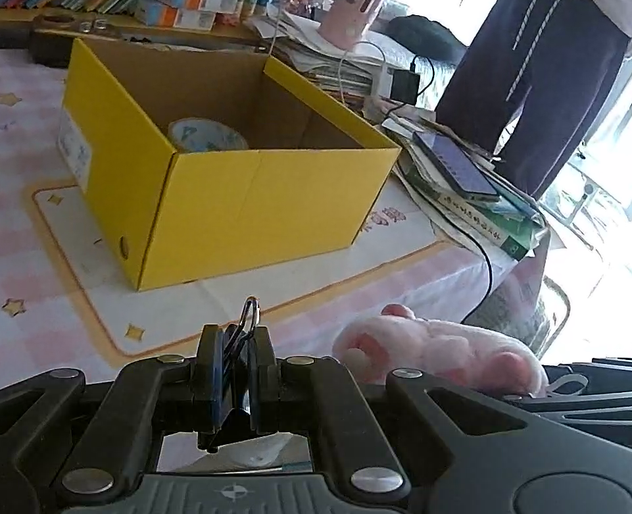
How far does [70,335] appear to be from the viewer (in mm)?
283

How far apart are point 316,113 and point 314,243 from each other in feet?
0.472

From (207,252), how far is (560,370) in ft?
0.822

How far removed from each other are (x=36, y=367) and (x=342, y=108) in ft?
1.185

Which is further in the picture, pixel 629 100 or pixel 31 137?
pixel 629 100

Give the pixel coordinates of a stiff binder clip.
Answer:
(230,380)

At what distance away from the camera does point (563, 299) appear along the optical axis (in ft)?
4.928

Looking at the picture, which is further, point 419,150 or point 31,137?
point 419,150

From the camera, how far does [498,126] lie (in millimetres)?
904

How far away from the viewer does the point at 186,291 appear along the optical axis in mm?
359

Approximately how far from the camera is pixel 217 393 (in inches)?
3.78

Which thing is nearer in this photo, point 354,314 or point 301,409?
point 301,409

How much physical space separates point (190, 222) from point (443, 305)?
1.207 feet

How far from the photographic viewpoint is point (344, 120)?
472 millimetres

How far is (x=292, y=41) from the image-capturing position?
2.644ft

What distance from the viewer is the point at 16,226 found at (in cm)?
32.9

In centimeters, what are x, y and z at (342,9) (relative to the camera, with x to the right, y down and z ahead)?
(6.4, -45.7, 84.0)

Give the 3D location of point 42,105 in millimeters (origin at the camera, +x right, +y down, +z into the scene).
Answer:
(-310, -173, 482)
